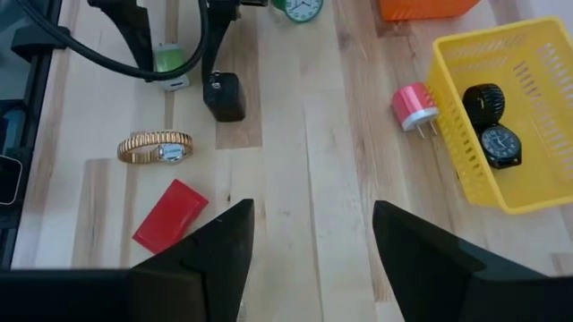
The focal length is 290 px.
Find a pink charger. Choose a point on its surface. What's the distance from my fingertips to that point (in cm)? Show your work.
Where the fingertips would meet: at (315, 213), depth ≈ 10.9 cm
Pink charger: at (412, 105), depth ≈ 26.2 cm
Ahead = object depth - fingertip depth = 26.2 - 10.9 = 15.3 cm
Right of the fingertips ≈ 10.2 cm
Down from the fingertips ≈ -7.0 cm
Distance = √(ahead² + right² + down²) = √(15.3² + 10.2² + (-7.0)²) = 19.7 cm
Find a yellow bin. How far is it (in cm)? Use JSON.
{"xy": [448, 134], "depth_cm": 26.6}
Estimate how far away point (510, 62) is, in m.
0.28
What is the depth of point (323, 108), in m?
0.29
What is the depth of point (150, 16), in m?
0.34
